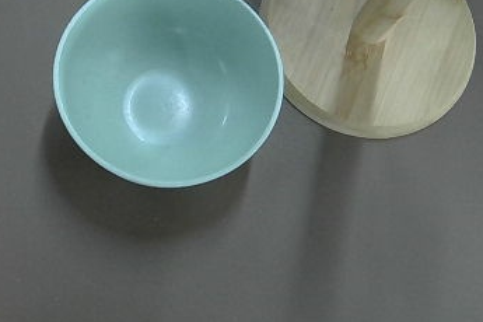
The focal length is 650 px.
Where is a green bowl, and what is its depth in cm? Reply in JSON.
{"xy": [167, 79], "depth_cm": 42.7}
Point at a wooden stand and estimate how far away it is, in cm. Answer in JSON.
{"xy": [367, 34], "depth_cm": 42.7}
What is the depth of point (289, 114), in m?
0.43
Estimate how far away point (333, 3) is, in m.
0.45
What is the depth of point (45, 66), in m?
0.43
